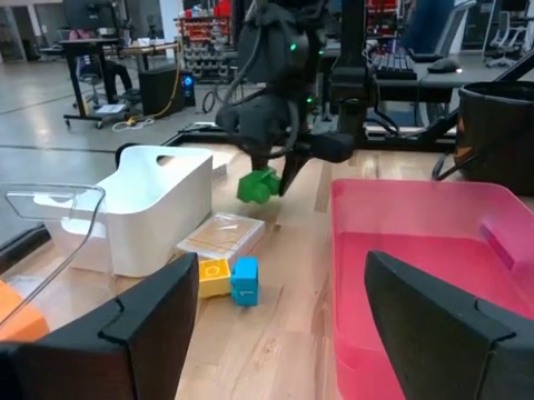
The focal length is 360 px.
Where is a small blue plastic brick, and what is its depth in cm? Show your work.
Pixel: (244, 277)
Edge pixels: (244, 257), (244, 306)
Apparent size = 306 − 257 = 49 px
Real size ≈ 4.5 cm
Distance from the camera = focal length × real size ÷ apparent size = 360 × 4.5 ÷ 49 = 33.1 cm
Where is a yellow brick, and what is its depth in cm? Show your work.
Pixel: (215, 270)
Edge pixels: (213, 260), (215, 295)
Apparent size = √((215 − 213)² + (295 − 260)²) = 35 px
Real size ≈ 3.4 cm
Distance from the camera = focal length × real size ÷ apparent size = 360 × 3.4 ÷ 35 = 35.0 cm
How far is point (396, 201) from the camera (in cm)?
42.0
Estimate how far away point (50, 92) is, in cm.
525.5
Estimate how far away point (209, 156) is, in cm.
47.1
